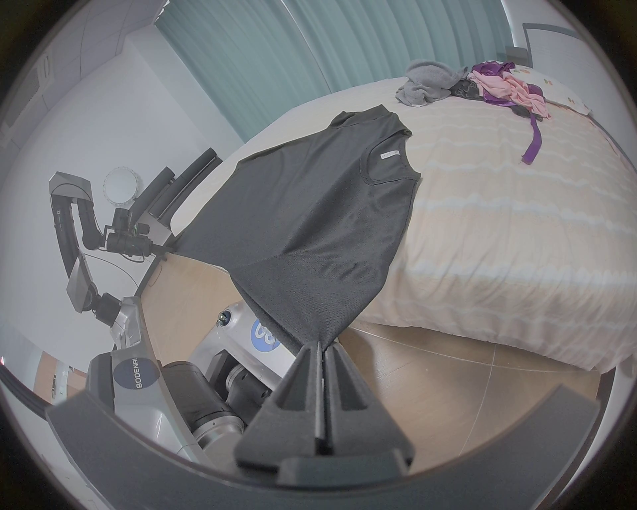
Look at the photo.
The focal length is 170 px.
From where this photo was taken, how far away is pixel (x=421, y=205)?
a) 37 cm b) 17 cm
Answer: b)
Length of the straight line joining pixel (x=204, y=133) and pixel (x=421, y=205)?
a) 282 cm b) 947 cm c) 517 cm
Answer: a)
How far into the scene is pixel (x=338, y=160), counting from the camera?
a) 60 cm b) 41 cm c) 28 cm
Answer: c)
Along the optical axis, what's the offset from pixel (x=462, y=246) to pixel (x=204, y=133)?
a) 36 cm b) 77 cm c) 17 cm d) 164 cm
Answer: d)
